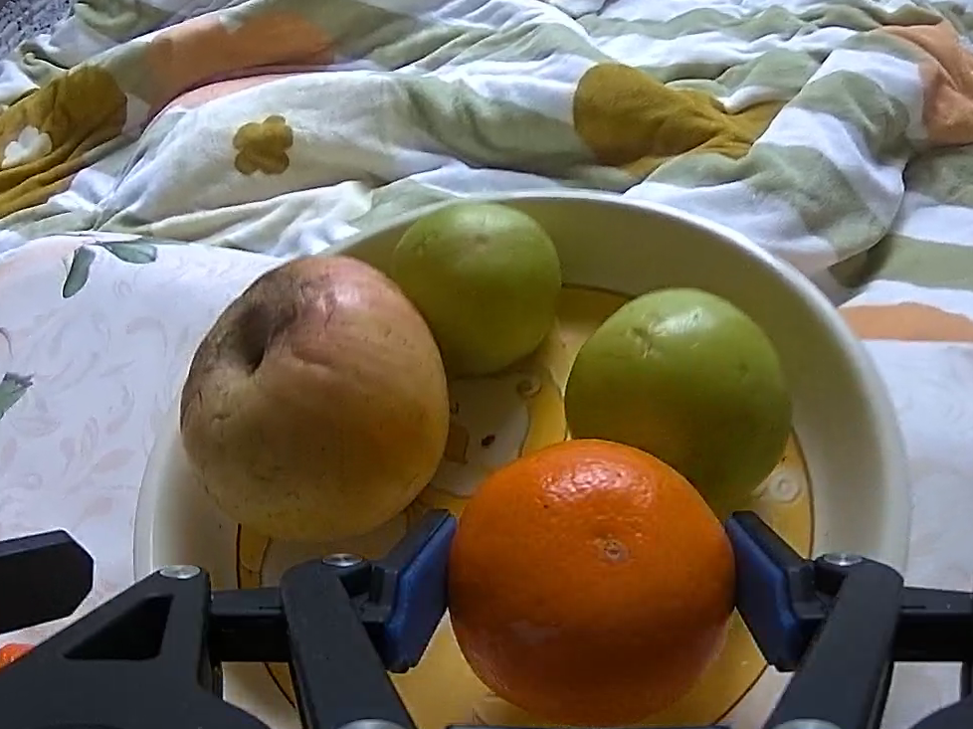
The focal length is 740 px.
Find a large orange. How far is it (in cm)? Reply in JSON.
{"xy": [589, 565], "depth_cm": 10.9}
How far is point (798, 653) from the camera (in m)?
0.093
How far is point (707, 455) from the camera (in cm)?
15.7
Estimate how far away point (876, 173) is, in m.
0.518
